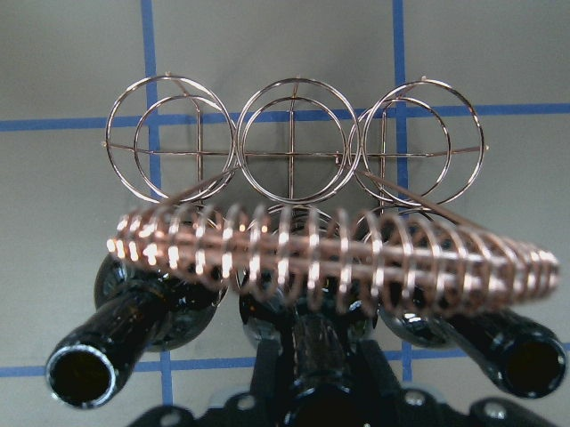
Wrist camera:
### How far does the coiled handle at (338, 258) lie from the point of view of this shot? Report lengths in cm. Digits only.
12

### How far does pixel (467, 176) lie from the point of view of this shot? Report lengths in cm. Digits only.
40

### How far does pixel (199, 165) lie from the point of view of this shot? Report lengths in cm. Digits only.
39

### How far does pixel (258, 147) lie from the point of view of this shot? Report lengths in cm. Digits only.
39

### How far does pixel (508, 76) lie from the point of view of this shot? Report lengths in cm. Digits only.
39

